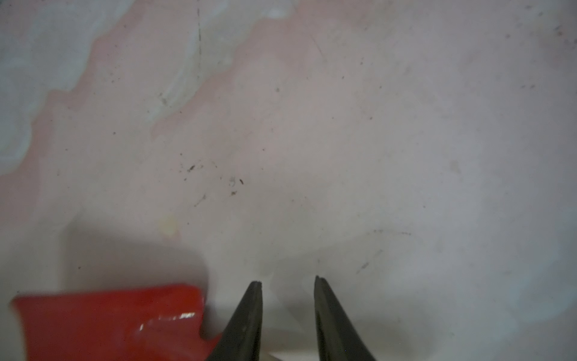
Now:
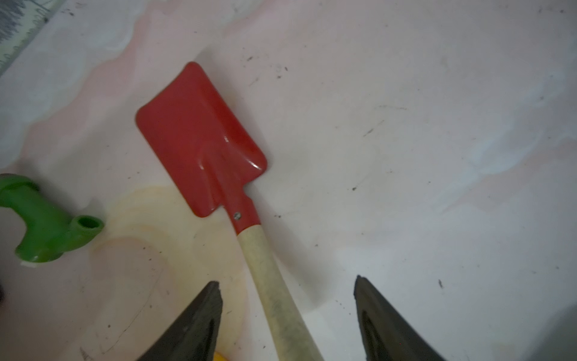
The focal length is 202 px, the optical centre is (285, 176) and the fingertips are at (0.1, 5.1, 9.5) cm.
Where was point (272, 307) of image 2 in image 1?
out of view
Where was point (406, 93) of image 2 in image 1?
[408, 211]
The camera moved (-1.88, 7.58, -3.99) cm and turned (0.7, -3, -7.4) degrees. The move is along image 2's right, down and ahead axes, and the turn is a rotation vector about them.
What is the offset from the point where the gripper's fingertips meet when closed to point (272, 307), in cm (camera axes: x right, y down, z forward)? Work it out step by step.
In image 1: out of view, so can't triangulate
Depth ~ 10.9 cm
Right of the camera ~ -0.7 cm
Down from the camera ~ 6.6 cm
Offset = (right, down, depth) - fingertips = (-0.7, 6.6, 10.9) - (0.1, 5.1, 9.5) = (-0.8, 1.5, 1.4) cm
Would the fingertips close on that exact spot? no
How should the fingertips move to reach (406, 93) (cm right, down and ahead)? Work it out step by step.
In image 1: (408, 211)
Lens distortion: small
Without the rotation = (408, 211) rotated by (-0.7, 3, 7.4) degrees = (417, 232)
Disparity in y = 232 - 93 = 139 px
Pixels from centre = 232 - 176 = 56 px
Depth = (focal length * move down - pixels from centre * move ahead) / disparity = (202 * 7.58 - 56 * (-3.99)) / 139 = (1531.16 - (-223.44)) / 139 = 1754.6 / 139 = 12.6 cm
Right of the camera ~ 7.6 cm
Down from the camera ~ -4.8 cm
Offset = (right, down, depth) - fingertips = (7.6, -4.8, 12.6) - (0.1, 5.1, 9.5) = (7.5, -9.9, 3.1) cm
Would the fingertips close on that exact spot? no
